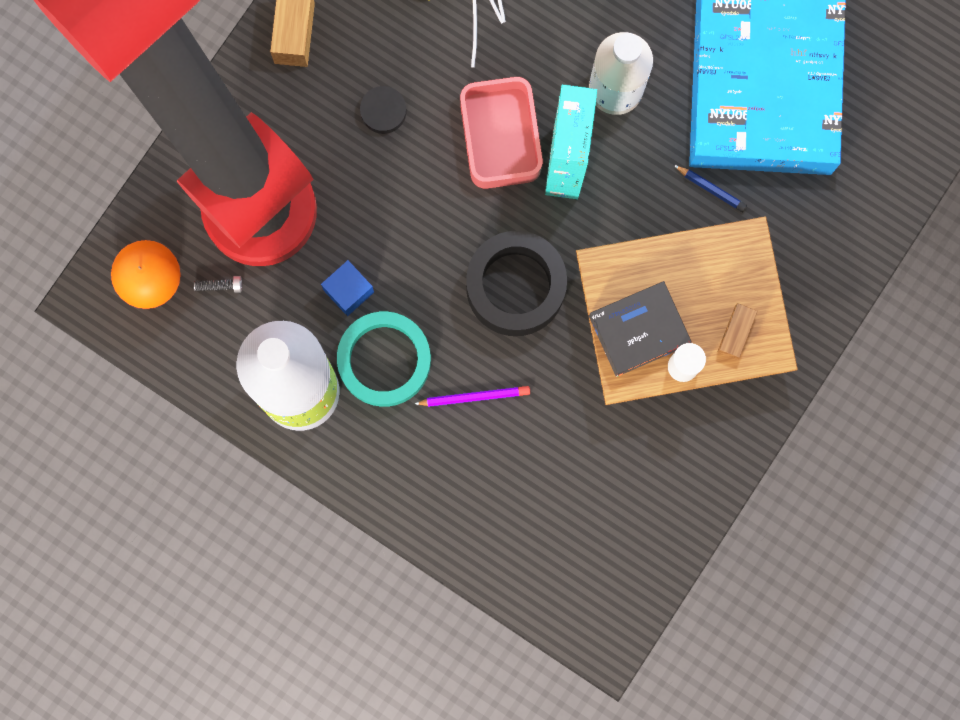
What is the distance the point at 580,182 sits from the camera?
2099mm

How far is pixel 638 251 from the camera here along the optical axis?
211.3cm

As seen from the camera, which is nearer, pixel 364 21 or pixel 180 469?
pixel 364 21

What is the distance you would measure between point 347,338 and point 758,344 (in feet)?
1.485

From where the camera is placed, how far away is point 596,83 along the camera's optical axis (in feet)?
6.980

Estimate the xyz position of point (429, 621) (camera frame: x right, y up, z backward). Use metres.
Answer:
(-0.076, -0.393, -2.895)

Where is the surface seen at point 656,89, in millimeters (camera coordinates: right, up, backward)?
(202, 309, -2201)

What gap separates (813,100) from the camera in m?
2.142

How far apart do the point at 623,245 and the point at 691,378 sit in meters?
0.166

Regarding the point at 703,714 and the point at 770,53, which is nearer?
the point at 770,53

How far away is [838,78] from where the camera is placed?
7.039ft

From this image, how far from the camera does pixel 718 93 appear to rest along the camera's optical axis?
2142 mm

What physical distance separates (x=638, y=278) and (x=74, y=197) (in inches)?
46.93

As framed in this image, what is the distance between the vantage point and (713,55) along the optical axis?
2.148 meters

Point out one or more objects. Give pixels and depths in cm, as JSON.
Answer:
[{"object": "bottle", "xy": [288, 375], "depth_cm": 187.5}, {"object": "cube", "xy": [347, 288], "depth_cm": 212.6}]

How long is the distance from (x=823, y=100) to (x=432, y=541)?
655 mm

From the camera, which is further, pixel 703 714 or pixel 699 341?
pixel 703 714

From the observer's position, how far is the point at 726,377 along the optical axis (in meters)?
2.095
